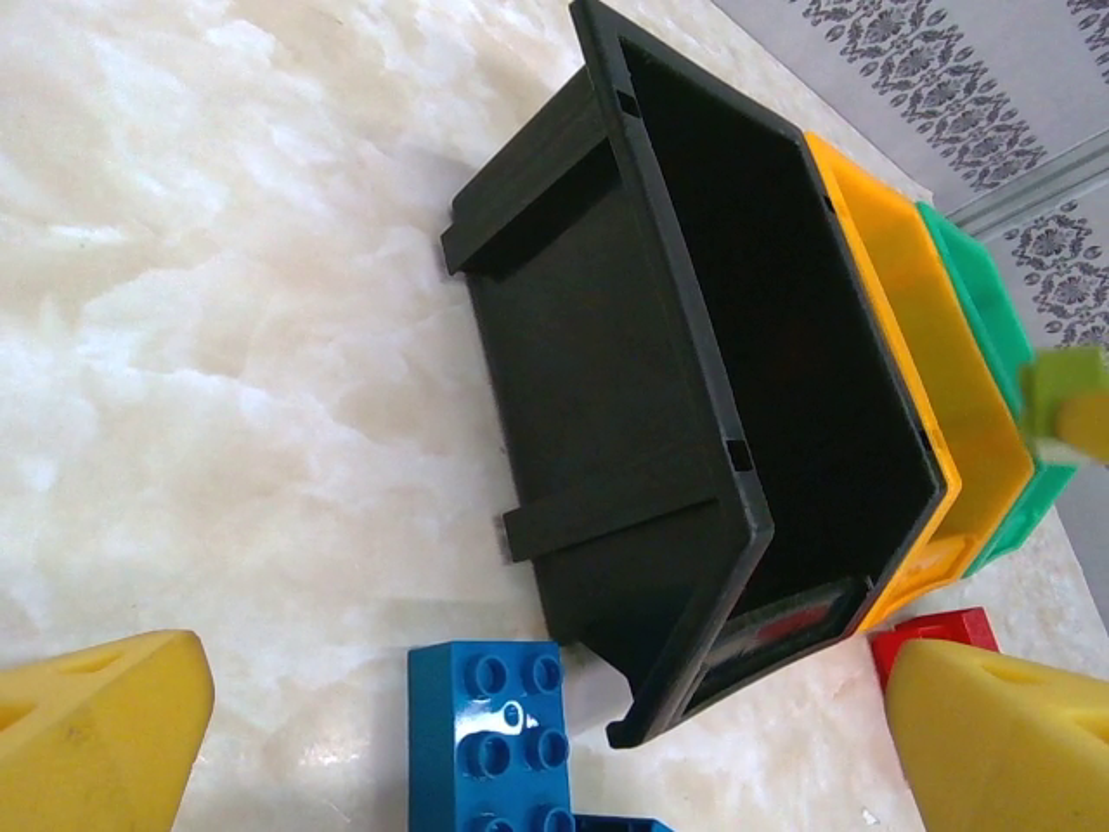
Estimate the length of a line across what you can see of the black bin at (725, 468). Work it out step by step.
Real size ≈ 17.2 cm
Edge pixels: (554, 96), (787, 660)
Apparent size = √((787 − 554)² + (660 − 96)²) = 610 px
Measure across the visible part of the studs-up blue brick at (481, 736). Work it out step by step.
Real size ≈ 3.5 cm
Edge pixels: (409, 736), (565, 736)
Apparent size = 565 − 409 = 156 px
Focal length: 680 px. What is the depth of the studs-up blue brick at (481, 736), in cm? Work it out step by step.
Distance from the camera = focal length × real size ÷ apparent size = 680 × 3.5 ÷ 156 = 15.3 cm
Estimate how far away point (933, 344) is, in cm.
31.9
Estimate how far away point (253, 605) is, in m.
0.144
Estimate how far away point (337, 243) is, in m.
0.193
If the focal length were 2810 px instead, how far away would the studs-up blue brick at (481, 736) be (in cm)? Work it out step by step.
Distance from the camera = focal length × real size ÷ apparent size = 2810 × 3.5 ÷ 156 = 63.0 cm
